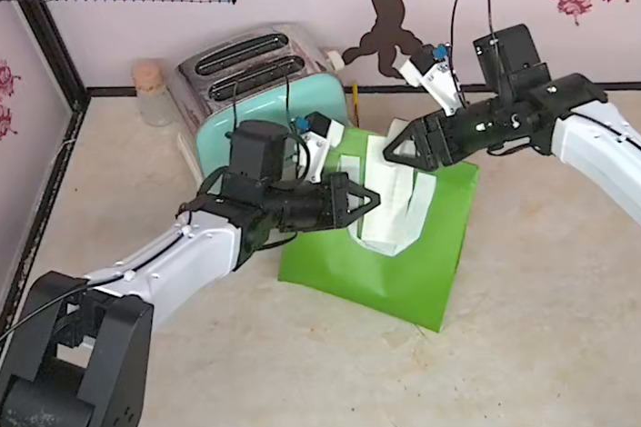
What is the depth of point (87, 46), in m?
1.21
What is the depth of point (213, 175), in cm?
73.8
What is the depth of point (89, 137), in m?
1.18
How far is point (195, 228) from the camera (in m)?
0.64
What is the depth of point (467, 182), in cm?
83.3
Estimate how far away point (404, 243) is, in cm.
86.2
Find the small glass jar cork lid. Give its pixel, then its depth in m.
(151, 75), 1.105 m
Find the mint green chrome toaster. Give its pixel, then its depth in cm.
(279, 73), 100.4 cm
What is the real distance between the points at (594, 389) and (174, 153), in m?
0.74
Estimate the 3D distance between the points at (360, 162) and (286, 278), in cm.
20.4
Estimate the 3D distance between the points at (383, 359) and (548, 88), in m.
0.45
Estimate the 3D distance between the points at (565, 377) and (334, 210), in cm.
40.3
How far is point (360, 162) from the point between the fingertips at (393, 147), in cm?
4.7
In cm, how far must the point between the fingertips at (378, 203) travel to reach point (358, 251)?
6.9
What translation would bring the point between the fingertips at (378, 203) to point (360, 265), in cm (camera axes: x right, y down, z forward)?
-2.4, 8.4, 0.5
